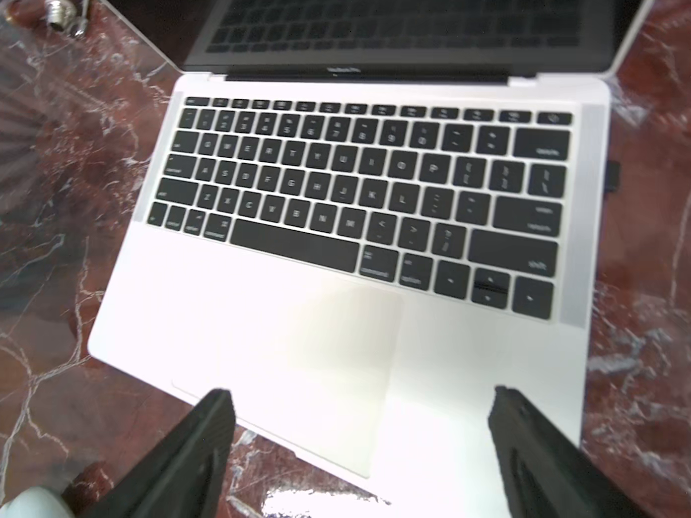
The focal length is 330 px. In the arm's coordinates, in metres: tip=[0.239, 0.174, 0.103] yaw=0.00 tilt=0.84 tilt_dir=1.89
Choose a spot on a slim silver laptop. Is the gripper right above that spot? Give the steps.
Slim silver laptop: at (354, 271)
Where the gripper would land: (416, 375)
Offset right in the picture ~ -0.033 m
Offset up in the picture ~ 0.051 m
Picture right, in the arm's axes = (cos(yaw), sin(yaw)) = (cos(0.00), sin(0.00)) = (1.000, 0.000)
Picture up, in the arm's axes = (-sin(yaw), cos(yaw)) = (0.000, 1.000)
Move = offset right * picture right + offset up * picture up = -0.033 * (1.000, 0.000) + 0.051 * (0.000, 1.000) = (-0.033, 0.051) m
Target = tip + move = (0.239, 0.174) + (-0.033, 0.051) = (0.206, 0.225) m
Length of the move = sqrt((-0.033)**2 + 0.051**2) = 0.061 m
Lined up (within 0.02 m)? 0.061 >= 0.02, so no
